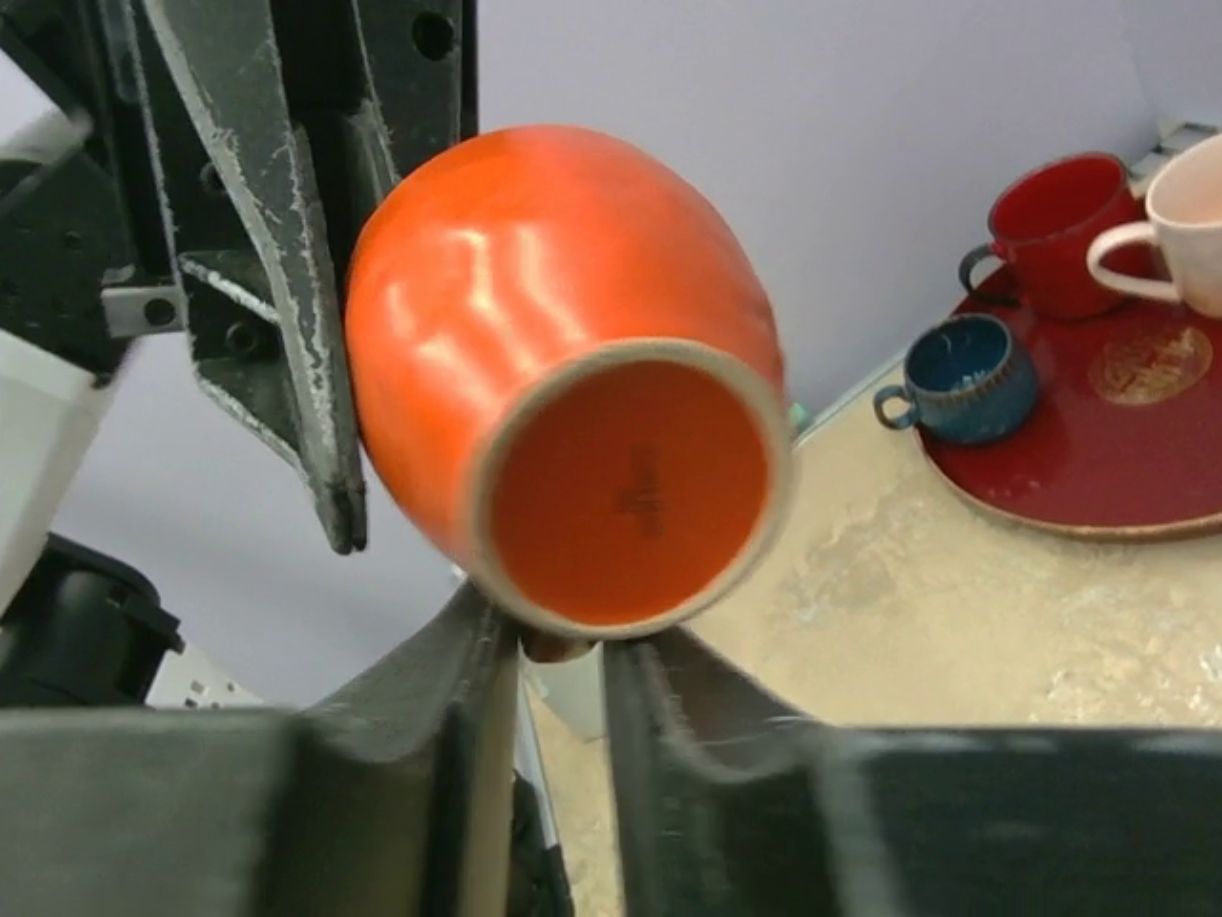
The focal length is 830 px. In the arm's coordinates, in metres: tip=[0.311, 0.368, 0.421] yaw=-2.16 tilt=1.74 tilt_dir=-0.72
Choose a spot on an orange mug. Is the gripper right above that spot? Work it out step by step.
Orange mug: pixel (562, 335)
Going straight down, the gripper lands at: (558, 616)
Error right in the image ~ 0.042 m
Error up in the image ~ -0.029 m (measured in the arm's xy plane; from this camera angle, the point appears above the landing spot)
Image right, in the arm's axes = (cos(yaw), sin(yaw)) = (cos(-2.16), sin(-2.16)) = (-0.556, -0.831)
Image up, in the arm's axes = (-sin(yaw), cos(yaw)) = (0.831, -0.556)
Move = error right * image right + error up * image up = 0.042 * (-0.556, -0.831) + (-0.029) * (0.831, -0.556) = (-0.047, -0.019) m
New position = tip + move = (0.311, 0.368) + (-0.047, -0.019) = (0.264, 0.349) m
Length of the move = sqrt((-0.047)**2 + (-0.019)**2) = 0.051 m
Lined up (within 0.02 m)? 0.051 >= 0.02, so no
